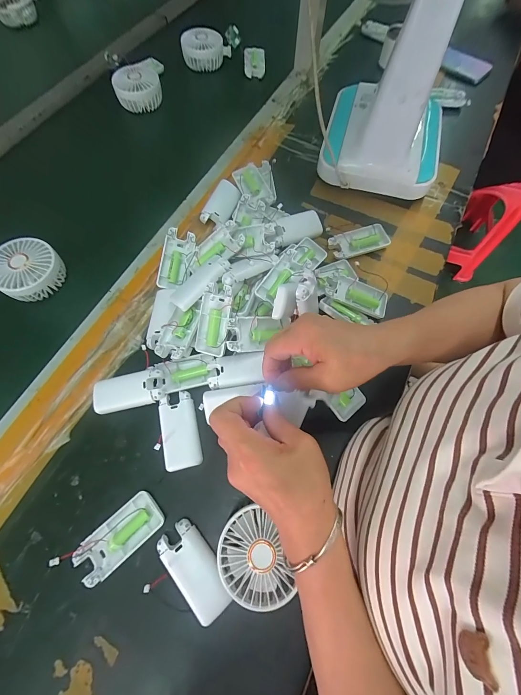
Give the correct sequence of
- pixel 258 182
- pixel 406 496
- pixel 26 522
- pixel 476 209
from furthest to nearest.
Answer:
pixel 476 209 > pixel 258 182 > pixel 26 522 > pixel 406 496

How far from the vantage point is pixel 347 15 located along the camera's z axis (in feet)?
2.187

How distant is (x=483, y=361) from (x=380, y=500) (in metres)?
0.139

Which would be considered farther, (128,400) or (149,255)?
(149,255)

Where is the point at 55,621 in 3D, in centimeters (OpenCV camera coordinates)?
(-21.2, 28.4, 29.8)

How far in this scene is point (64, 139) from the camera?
0.764 meters

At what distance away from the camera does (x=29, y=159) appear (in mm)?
780

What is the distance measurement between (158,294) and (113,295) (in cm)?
6.3

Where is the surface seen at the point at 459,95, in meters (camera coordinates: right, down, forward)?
(0.426, -0.540, 0.615)

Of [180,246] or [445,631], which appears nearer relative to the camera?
[445,631]

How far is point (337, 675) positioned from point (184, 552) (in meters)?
0.173

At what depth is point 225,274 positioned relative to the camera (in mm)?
386

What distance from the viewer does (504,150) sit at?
0.839 meters

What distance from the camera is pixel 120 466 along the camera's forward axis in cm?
35.4

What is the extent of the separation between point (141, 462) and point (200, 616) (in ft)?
0.555

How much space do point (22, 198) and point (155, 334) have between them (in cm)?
81.8

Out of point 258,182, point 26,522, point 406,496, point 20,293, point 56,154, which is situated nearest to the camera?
point 406,496

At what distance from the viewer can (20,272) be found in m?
0.394

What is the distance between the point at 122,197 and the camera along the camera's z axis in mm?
923

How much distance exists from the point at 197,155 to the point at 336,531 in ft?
3.060

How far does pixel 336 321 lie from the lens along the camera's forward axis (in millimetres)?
243

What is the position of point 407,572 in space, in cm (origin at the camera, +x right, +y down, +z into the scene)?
(9.0, 13.8, 17.6)

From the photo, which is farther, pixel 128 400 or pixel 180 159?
pixel 180 159
